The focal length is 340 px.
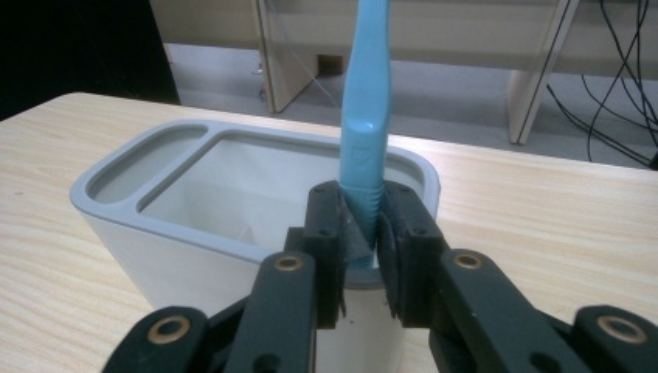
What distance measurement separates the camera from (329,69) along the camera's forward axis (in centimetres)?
203.0

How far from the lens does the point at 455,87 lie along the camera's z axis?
1.93 meters

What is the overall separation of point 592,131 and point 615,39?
1.643ft

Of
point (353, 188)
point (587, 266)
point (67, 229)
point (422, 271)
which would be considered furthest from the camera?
point (67, 229)

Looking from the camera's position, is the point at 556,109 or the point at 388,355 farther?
the point at 556,109

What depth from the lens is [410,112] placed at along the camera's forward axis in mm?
1731

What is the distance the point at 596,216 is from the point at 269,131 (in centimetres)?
27.1

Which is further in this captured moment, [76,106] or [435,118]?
[435,118]

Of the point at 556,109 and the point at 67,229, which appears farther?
the point at 556,109

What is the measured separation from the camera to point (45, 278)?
0.815ft

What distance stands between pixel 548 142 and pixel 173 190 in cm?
163.8

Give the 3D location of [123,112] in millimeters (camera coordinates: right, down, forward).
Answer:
(-281, -101, 459)

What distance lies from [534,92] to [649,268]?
128.7 centimetres

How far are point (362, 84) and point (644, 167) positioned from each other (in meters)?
1.69

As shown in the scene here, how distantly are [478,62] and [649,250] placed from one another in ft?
3.98

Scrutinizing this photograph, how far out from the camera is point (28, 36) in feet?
3.46

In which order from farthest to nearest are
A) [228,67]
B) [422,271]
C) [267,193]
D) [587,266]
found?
[228,67] > [587,266] > [267,193] > [422,271]

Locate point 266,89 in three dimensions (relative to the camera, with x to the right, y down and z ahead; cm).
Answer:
(-31.0, -48.4, 168.4)

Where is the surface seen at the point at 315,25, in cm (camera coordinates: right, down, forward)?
(-5.3, -67.7, 141.8)

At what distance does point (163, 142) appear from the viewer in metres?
0.18

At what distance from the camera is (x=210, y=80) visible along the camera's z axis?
7.172 feet

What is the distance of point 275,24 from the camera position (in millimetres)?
1478

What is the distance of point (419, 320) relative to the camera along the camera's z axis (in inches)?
3.06
